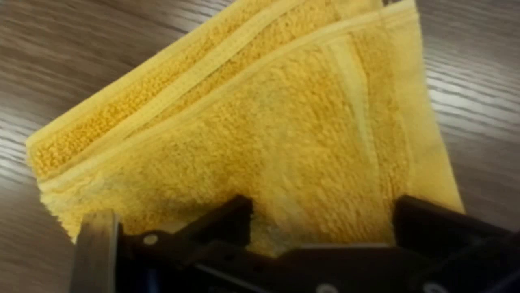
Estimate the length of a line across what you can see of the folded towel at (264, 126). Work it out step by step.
True size ≈ 18.3 cm
Edges: (26, 151), (433, 110)
Apparent size = √((433 - 26)² + (151 - 110)²) = 409 px
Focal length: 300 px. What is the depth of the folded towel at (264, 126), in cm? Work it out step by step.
Distance = focal length · true size / apparent size = 300 · 18.3 / 409 = 13.4 cm
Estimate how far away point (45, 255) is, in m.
0.141
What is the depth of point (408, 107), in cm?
13.2
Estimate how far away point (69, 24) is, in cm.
13.7
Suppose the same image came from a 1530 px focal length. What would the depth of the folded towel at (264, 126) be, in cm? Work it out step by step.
Distance = focal length · true size / apparent size = 1530 · 18.3 / 409 = 68.5 cm
